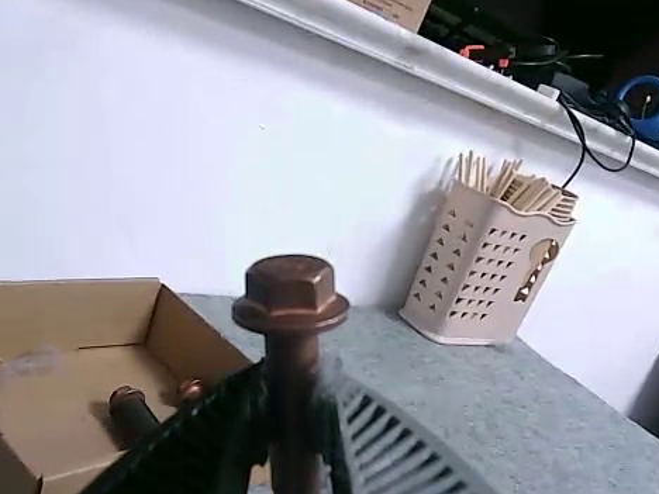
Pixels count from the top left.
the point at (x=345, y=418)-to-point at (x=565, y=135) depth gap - 0.623 m
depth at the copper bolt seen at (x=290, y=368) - 0.113 m
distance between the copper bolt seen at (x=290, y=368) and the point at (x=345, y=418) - 0.014 m
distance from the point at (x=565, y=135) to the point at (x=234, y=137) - 0.404 m
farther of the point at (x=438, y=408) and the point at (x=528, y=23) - the point at (x=528, y=23)
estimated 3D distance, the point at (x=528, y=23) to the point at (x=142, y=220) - 0.812 m
